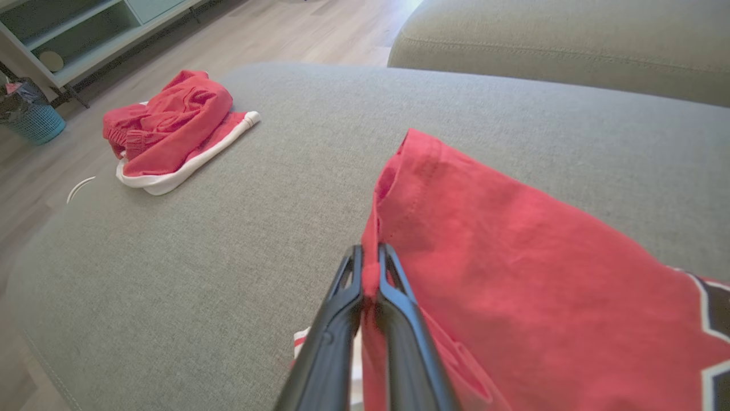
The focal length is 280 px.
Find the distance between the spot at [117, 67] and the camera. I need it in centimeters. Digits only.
229.0
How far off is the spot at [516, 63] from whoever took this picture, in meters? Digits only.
0.423
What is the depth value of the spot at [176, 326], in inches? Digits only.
8.8
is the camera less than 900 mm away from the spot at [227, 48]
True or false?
False
